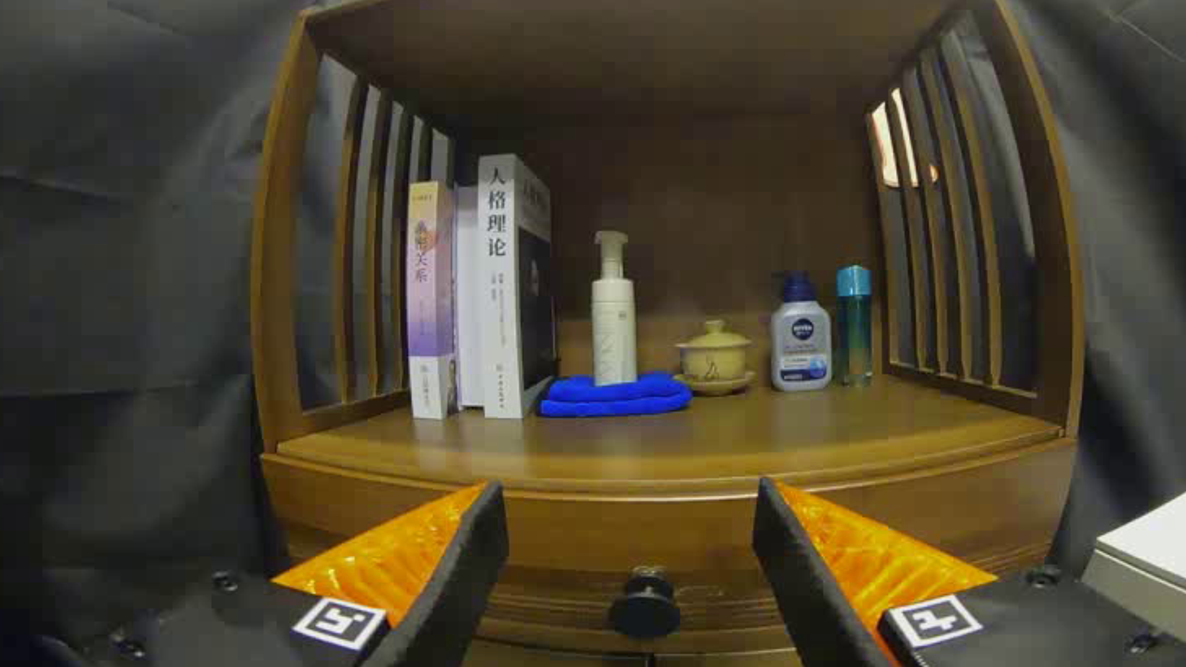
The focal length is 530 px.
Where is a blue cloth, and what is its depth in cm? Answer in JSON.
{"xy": [646, 397], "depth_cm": 45.0}
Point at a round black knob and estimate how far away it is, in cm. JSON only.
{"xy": [646, 609], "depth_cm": 22.6}
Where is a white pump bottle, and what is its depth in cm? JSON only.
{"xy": [609, 292], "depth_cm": 52.3}
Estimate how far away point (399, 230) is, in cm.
48.4
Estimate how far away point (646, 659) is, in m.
0.249
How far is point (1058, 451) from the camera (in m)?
0.236
